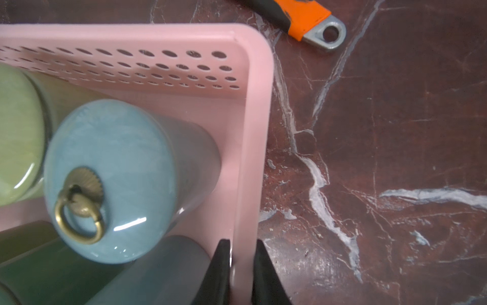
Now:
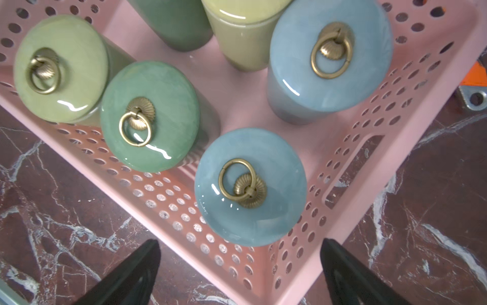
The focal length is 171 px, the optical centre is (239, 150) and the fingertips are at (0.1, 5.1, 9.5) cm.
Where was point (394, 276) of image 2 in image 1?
[394, 272]
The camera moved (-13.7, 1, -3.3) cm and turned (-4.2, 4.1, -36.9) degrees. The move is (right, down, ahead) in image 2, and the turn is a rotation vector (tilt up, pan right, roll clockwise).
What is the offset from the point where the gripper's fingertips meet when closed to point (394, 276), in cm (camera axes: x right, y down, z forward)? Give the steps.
In image 1: (394, 272)
Lens distortion: small
Corrected for the turn = (394, 272) rotated by (4.2, -4.1, 36.9) degrees = (277, 307)
Parallax in x = 277 - 394 = -117 px
Pixels from centre = 277 - 239 = 38 px
Depth = (focal length * move right - pixels from centre * move ahead) / parallax = (171 * (-13.7) - 38 * (-3.3)) / (-117) = (-2342.7 - (-125.4)) / (-117) = -2217.3 / (-117) = 19.0 cm
Right of the camera ≈ 17.3 cm
Down from the camera ≈ 13.1 cm
From the fingertips = (right, down, depth) - fingertips = (17.3, 13.1, 19.0) - (0.1, 5.1, 9.5) = (17.2, 8.0, 9.5) cm
Between the fingers? no
